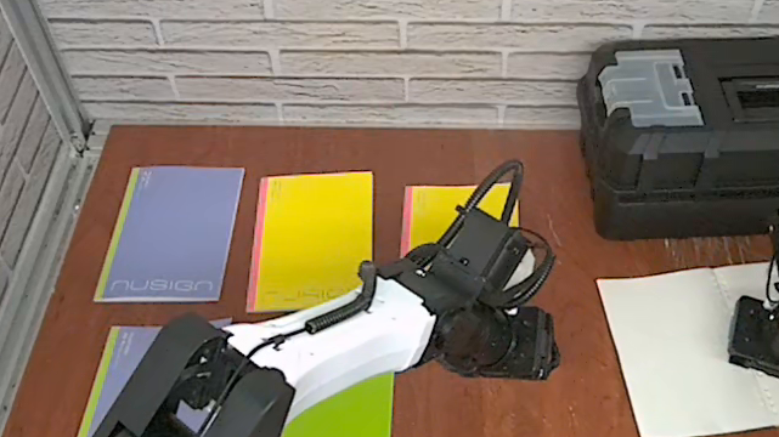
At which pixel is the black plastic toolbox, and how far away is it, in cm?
(706, 135), 99.0 cm
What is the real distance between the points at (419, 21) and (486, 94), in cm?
15.2
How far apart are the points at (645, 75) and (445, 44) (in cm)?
27.4
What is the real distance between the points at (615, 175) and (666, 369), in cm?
22.6
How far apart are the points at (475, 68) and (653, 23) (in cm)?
24.1
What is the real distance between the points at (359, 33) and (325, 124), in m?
0.159
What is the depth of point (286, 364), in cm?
54.3
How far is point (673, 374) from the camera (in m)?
0.991
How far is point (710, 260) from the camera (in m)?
1.094
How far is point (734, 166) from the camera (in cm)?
100.2
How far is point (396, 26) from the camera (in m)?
1.146
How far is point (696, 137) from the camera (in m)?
0.994
